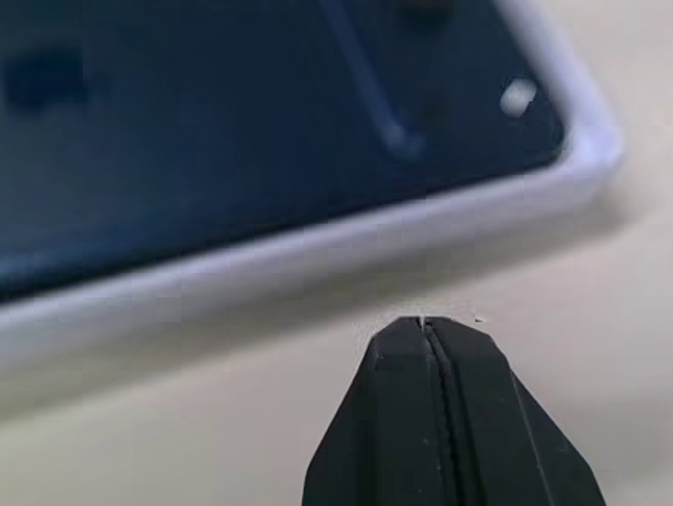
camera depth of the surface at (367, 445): 6cm.
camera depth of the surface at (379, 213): 13cm.
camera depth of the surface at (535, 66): 16cm.
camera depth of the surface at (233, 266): 12cm.
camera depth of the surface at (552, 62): 16cm.
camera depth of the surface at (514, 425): 7cm.
